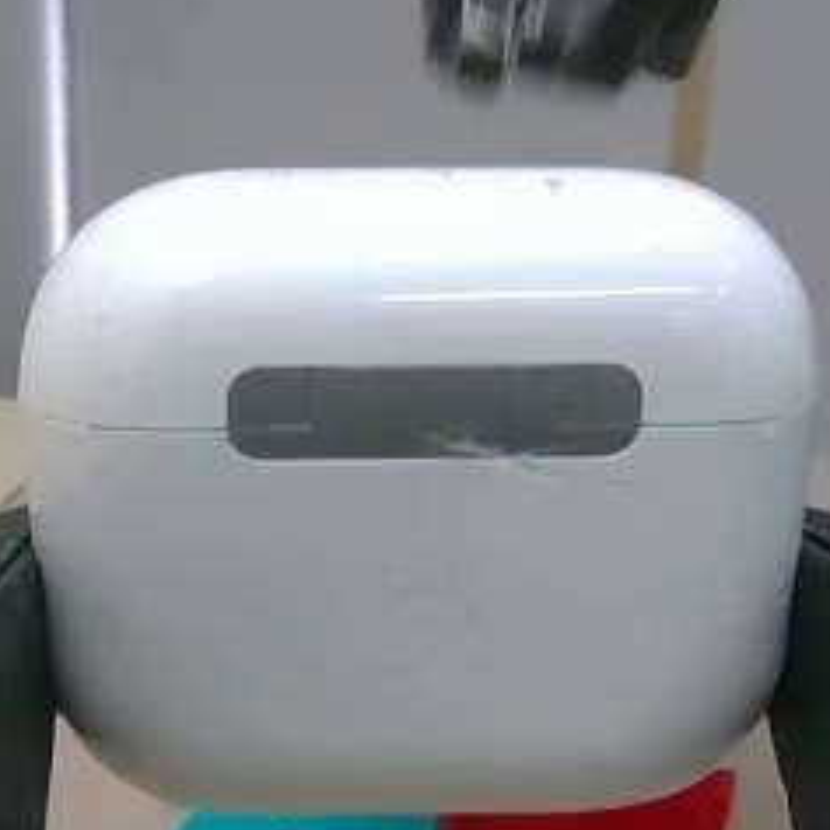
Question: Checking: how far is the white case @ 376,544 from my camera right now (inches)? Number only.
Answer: 3.3

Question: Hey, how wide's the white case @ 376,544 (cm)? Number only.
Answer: 4.8

